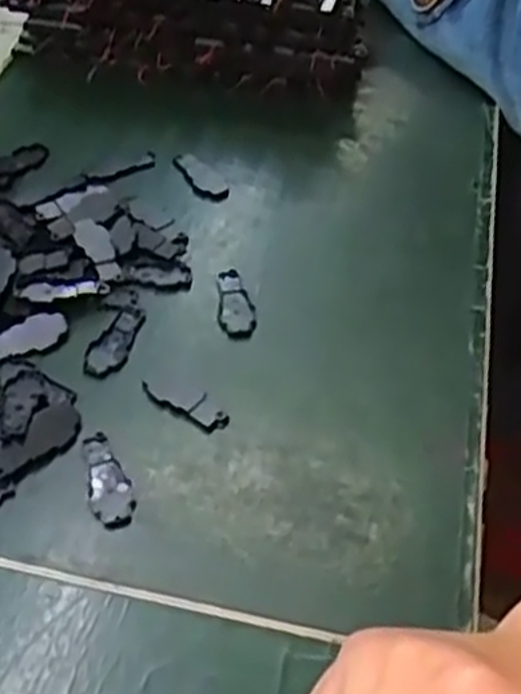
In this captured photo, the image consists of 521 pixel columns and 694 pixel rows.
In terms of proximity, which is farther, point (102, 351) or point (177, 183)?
point (177, 183)

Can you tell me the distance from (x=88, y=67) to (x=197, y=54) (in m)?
0.068

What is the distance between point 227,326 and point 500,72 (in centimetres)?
25.3

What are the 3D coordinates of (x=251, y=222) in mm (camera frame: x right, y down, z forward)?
(-4, -62, 434)

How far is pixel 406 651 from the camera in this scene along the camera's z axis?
21.2 cm

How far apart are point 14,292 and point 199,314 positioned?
8.2 cm

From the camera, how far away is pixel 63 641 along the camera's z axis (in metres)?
0.294

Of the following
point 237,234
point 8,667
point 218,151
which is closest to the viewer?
point 8,667

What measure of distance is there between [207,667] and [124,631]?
30 mm

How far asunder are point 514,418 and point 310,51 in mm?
454

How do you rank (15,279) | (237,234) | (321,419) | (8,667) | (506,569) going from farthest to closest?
(506,569) → (237,234) → (15,279) → (321,419) → (8,667)

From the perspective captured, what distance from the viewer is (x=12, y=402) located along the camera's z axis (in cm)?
35.0

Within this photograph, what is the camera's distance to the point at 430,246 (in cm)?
43.2

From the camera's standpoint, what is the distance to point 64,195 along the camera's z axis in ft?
1.415

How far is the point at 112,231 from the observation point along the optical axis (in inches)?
16.47

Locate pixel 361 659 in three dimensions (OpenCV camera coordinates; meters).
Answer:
(0.024, 0.076, 0.219)

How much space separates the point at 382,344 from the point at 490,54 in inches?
9.21

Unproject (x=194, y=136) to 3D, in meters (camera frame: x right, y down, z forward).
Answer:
(-0.038, -0.121, 0.495)

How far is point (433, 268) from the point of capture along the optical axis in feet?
1.387

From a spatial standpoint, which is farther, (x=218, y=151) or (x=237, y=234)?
(x=218, y=151)

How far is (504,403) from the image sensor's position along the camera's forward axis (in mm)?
815

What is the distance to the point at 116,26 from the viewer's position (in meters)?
0.507
